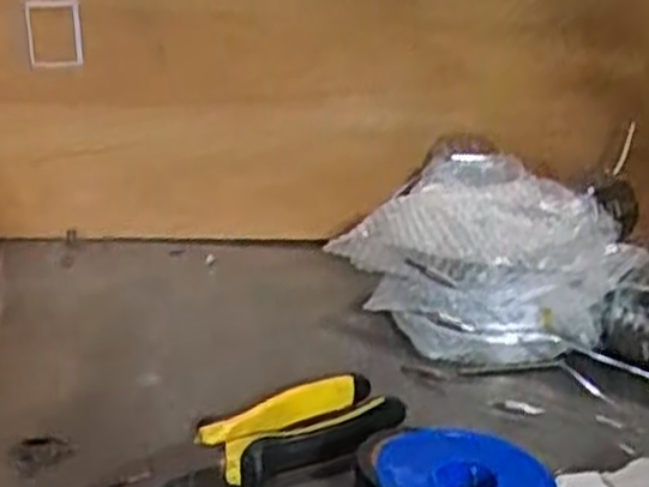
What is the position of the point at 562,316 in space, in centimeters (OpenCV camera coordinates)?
(14.1, 4.3, 58.5)

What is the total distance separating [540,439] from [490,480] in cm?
16.6

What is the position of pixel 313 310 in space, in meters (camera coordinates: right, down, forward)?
(-0.007, 0.044, 0.634)

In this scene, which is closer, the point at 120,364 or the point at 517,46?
the point at 120,364

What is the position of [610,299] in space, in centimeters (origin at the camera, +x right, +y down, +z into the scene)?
(16.7, 3.3, 57.5)

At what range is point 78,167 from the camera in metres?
0.66

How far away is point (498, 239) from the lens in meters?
0.61

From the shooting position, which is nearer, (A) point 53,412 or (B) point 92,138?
(A) point 53,412

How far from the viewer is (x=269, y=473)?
0.45 m

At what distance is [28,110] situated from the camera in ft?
1.99

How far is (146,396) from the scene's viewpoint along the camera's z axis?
51.9 cm

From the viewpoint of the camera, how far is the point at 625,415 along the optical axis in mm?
539

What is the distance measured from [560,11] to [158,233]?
0.38m

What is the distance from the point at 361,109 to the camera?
747mm

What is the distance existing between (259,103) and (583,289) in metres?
0.25

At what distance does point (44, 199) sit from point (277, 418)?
27.2 cm

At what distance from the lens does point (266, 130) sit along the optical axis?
2.164 ft

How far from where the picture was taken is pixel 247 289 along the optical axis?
25.77 inches

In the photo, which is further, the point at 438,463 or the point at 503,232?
the point at 503,232

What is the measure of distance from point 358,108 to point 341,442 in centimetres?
34.2

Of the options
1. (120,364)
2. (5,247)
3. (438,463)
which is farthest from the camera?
(5,247)

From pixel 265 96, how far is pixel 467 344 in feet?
0.76

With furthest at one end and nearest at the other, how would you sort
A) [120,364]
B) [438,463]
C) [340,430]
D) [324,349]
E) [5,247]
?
1. [5,247]
2. [324,349]
3. [120,364]
4. [340,430]
5. [438,463]
